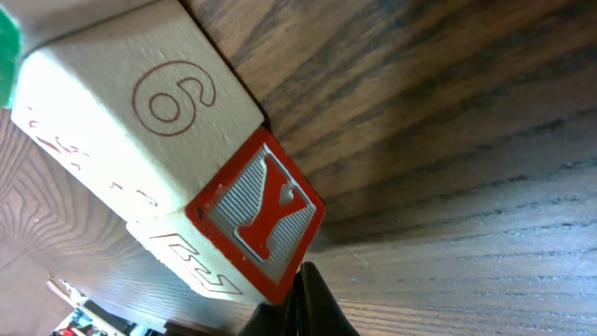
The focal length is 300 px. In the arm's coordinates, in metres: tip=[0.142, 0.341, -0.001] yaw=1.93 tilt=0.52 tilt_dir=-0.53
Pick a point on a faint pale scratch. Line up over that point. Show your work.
Faint pale scratch: pixel (349, 250)
Spot straight below the gripper: (308, 249)
Gap right in the image ≈ 0.013 m
Gap up in the image ≈ 0.008 m
Image right, in the arm's axes = (cos(yaw), sin(yaw)) = (cos(1.93), sin(1.93)) = (-0.352, 0.936)
Image up, in the arm's axes = (-sin(yaw), cos(yaw)) = (-0.936, -0.352)
Move = gap right * image right + gap up * image up = 0.013 * (-0.352, 0.936) + 0.008 * (-0.936, -0.352) = (-0.012, 0.009) m
Goal = tip + move = (0.142, 0.341) + (-0.012, 0.009) = (0.130, 0.350) m
Length of the move = sqrt((-0.012)^2 + 0.009^2) = 0.015 m
Lined up before the move (within 0.02 m)? 0.015 < 0.02, so yes
